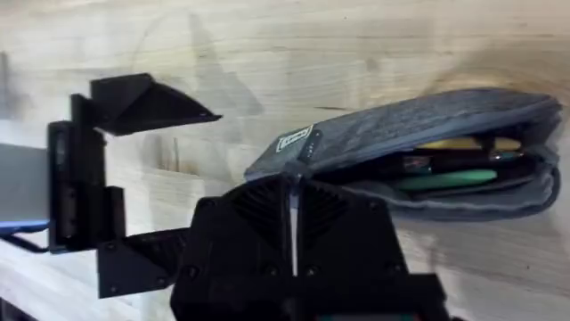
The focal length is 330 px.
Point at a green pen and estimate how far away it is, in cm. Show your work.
Position in the image: (445, 179)
Opposite edges: (394, 186), (497, 174)
Apparent span = √((497 - 394)² + (186 - 174)²) = 104 px
True span ≈ 6.9 cm
Depth = focal length × true span / apparent span = 330 × 6.9 / 104 = 21.9 cm
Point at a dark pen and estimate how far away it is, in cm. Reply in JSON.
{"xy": [427, 164], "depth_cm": 23.6}
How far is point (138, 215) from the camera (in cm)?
47.7
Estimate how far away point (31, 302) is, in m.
0.682
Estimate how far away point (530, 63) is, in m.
0.244
